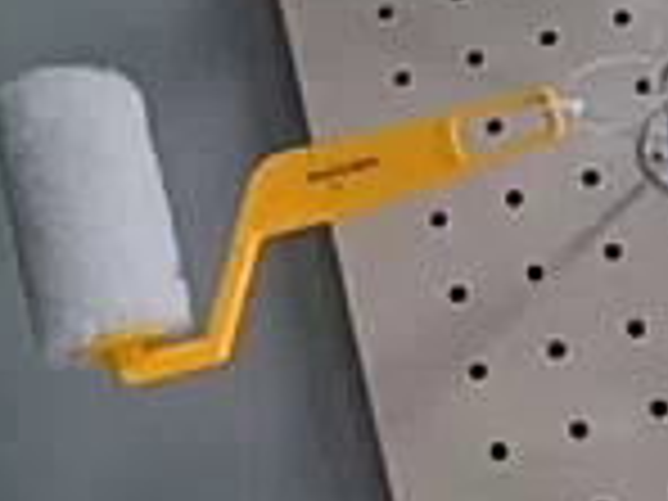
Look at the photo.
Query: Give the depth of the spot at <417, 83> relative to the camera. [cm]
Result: 39.1 cm
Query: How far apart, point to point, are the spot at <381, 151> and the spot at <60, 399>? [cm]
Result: 19.8 cm
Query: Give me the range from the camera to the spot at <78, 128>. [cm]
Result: 27.8 cm
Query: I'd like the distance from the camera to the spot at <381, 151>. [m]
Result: 0.282 m
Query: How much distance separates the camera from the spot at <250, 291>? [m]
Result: 0.402 m
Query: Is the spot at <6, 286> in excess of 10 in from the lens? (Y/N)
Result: Y
